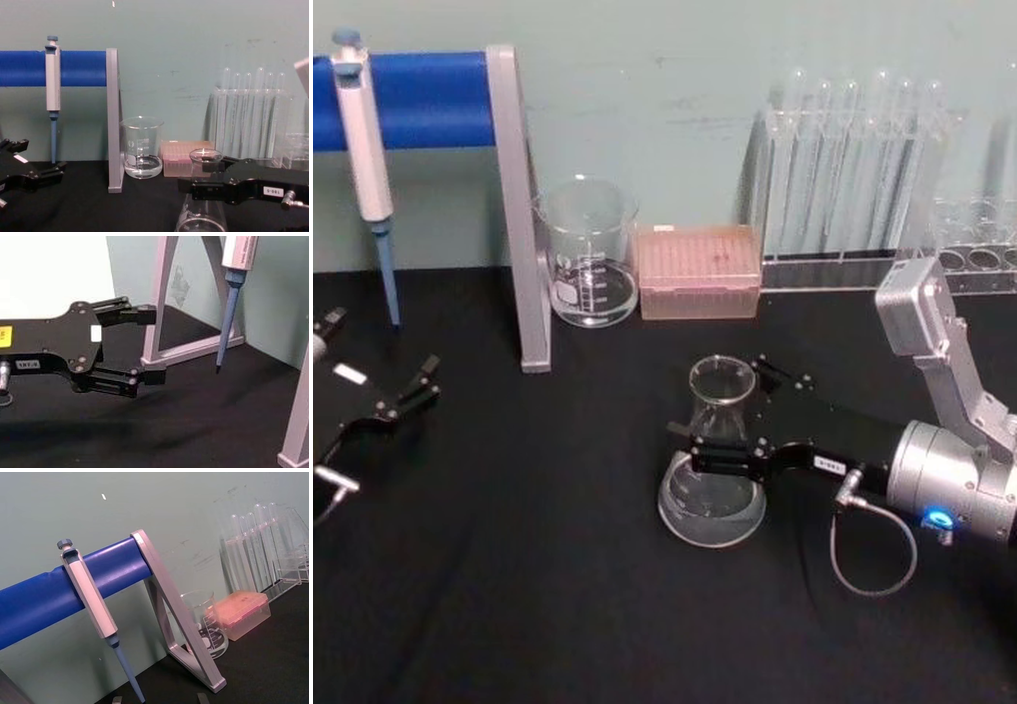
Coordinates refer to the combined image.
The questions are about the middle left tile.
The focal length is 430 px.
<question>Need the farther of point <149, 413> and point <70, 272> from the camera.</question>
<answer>Point <70, 272>.</answer>
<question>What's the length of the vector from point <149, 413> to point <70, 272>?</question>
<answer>Around 66.4 cm.</answer>
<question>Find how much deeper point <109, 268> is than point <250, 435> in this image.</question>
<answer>Around 67.4 cm.</answer>
